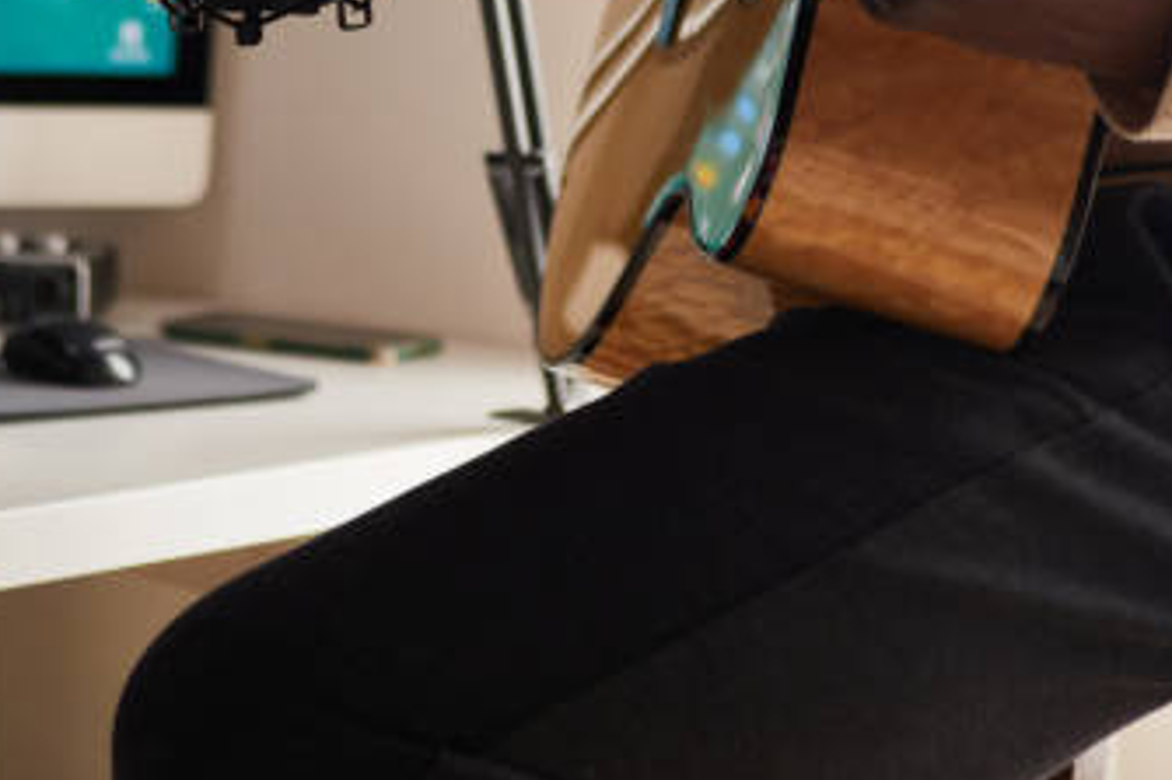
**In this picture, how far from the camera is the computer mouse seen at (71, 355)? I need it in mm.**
That's 1639 mm.

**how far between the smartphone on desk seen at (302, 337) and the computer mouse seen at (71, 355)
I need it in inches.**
About 9.0 in apart.

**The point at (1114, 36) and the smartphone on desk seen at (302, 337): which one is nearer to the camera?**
Pretty sure it's the point at (1114, 36).

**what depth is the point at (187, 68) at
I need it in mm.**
1918 mm from the camera.

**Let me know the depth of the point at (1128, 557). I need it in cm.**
Maybe 126.5 cm.

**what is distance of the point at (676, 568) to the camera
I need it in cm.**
Its depth is about 124.2 cm.

